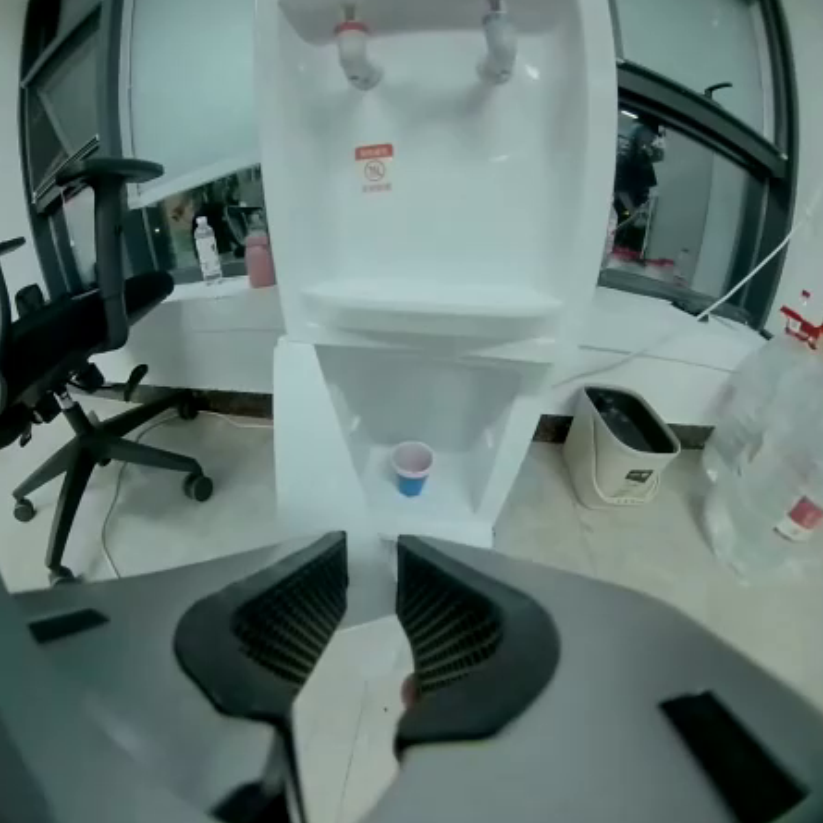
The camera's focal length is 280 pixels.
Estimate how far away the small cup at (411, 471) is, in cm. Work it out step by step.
True size ≈ 9.3 cm
Endpoints: (411, 442), (411, 496)
Size in the image = 496 − 442 = 54 px
Distance from the camera = focal length × true size / size in the image = 280 × 9.3 / 54 = 48.2 cm
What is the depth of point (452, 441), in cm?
53.4
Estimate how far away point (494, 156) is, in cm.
17.8
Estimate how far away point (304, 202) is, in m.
0.223
